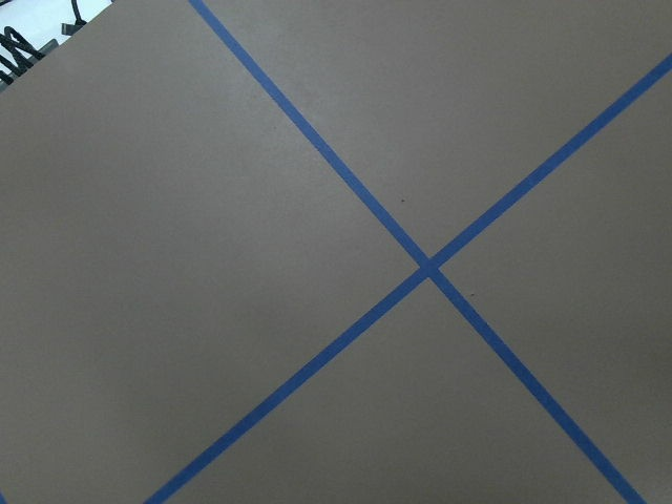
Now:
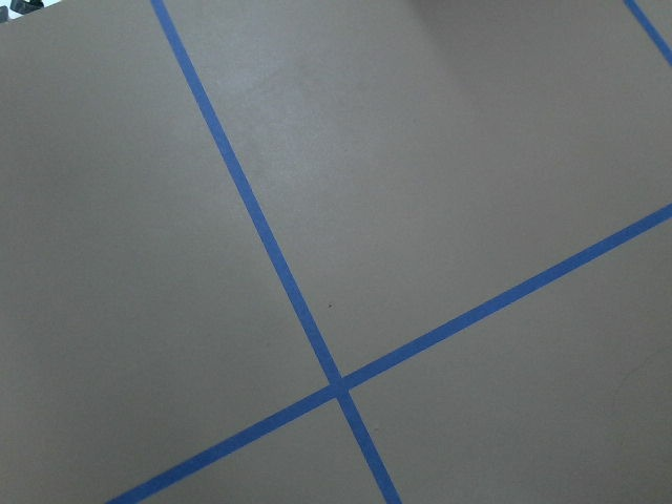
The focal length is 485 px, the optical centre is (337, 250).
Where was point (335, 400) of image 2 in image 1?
[428, 279]
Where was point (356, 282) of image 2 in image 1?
[421, 175]
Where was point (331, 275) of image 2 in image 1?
[396, 174]
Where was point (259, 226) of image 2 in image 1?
[322, 149]
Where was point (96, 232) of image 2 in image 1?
[187, 192]
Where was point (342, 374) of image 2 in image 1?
[429, 255]
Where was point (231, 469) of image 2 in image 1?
[353, 357]
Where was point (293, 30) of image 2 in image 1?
out of view
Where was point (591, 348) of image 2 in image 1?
[660, 175]
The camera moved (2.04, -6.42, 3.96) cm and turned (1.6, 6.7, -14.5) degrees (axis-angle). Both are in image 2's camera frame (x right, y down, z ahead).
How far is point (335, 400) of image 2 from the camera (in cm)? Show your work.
Same point in image 1: (428, 279)
Lens distortion: small
With the camera's turn undone = (428, 279) rotated by (-1.6, -6.7, 14.5) degrees = (359, 307)
Shift in y = 307 - 400 = -93 px
Pixels from centre = 307 - 250 = 57 px
Depth = (focal length * move down - pixels from centre * move ahead) / shift = (485 * (-6.42) - 57 * 3.96) / (-93) = (-3113.7 - 225.72) / (-93) = -3339.42 / (-93) = 35.9 cm
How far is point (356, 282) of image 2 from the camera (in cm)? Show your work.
Same point in image 1: (421, 175)
Lens distortion: small
With the camera's turn undone = (421, 175) rotated by (-1.6, -6.7, 14.5) degrees = (378, 206)
Shift in y = 206 - 282 = -76 px
Pixels from centre = 206 - 250 = -44 px
Depth = (focal length * move down - pixels from centre * move ahead) / shift = (485 * (-6.42) - (-44) * 3.96) / (-76) = (-3113.7 - (-174.24)) / (-76) = -2939.46 / (-76) = 38.7 cm
